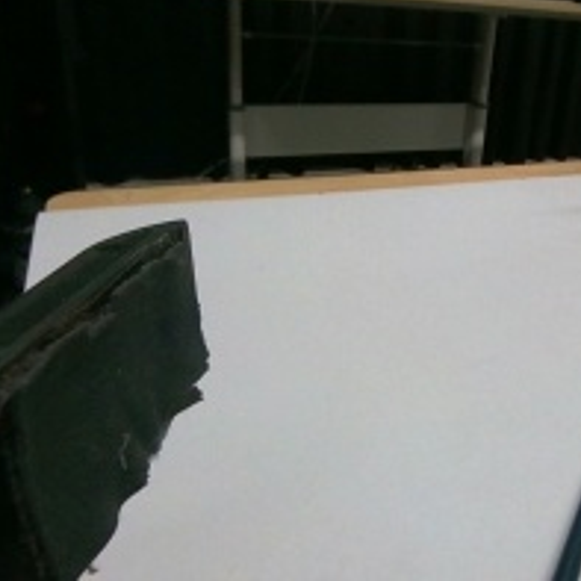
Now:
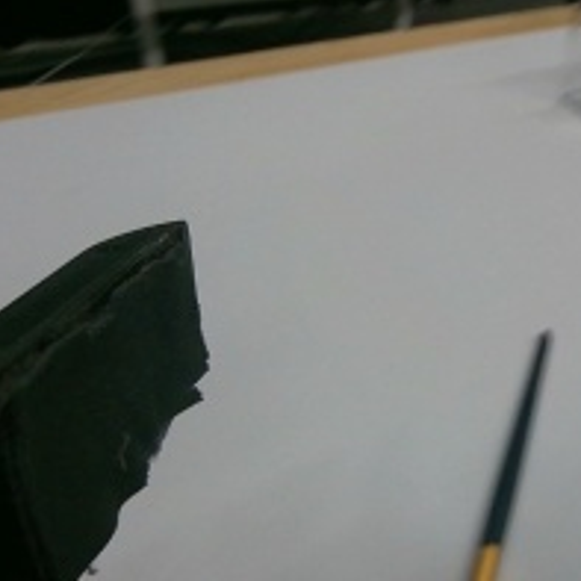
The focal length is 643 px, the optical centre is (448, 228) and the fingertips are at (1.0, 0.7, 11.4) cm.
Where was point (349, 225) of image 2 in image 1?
[413, 316]
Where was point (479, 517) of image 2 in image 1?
[546, 571]
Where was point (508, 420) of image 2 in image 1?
[572, 500]
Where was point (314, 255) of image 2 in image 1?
[376, 338]
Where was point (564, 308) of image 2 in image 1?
out of view
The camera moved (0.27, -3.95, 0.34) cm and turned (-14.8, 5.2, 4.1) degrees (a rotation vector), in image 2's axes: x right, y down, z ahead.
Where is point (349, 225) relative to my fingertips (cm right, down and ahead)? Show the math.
Match in image 1: (413, 316)
Lens distortion: small
Without the rotation = (413, 316) rotated by (14.8, -5.2, -4.1) degrees = (354, 153)
Disparity in y = 153 - 225 = -72 px
Pixels from centre = 153 - 228 = -75 px
Depth = (focal length × move down - pixels from centre × move ahead) / disparity = (643 × (-3.95) - (-75) × 0.34) / (-72) = (-2539.85 - (-25.5)) / (-72) = -2514.35 / (-72) = 34.9 cm
Right of the camera = (x - centre x) × depth / focal length = (349 - 448) × 34.9 / 643 = -5.4 cm
Down from the camera = (y - centre y) × depth / focal length = (225 - 228) × 34.9 / 643 = -0.2 cm
Offset = (right, down, depth) - fingertips = (-5.4, -0.2, 34.9) - (1.0, 0.7, 11.4) = (-6.4, -0.9, 23.5) cm
Between the fingers? no
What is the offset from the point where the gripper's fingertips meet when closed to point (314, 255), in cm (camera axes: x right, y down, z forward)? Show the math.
Match in image 1: (376, 338)
Lens distortion: small
Without the rotation = (376, 338) rotated by (14.8, -5.2, -4.1) degrees = (319, 178)
Disparity in y = 178 - 255 = -77 px
Pixels from centre = 178 - 228 = -50 px
Depth = (focal length × move down - pixels from centre × move ahead) / disparity = (643 × (-3.95) - (-50) × 0.34) / (-77) = (-2539.85 - (-17)) / (-77) = -2522.85 / (-77) = 32.8 cm
Right of the camera = (x - centre x) × depth / focal length = (314 - 448) × 32.8 / 643 = -6.8 cm
Down from the camera = (y - centre y) × depth / focal length = (255 - 228) × 32.8 / 643 = 1.4 cm
Offset = (right, down, depth) - fingertips = (-6.8, 1.4, 32.8) - (1.0, 0.7, 11.4) = (-7.8, 0.7, 21.4) cm
Between the fingers? no
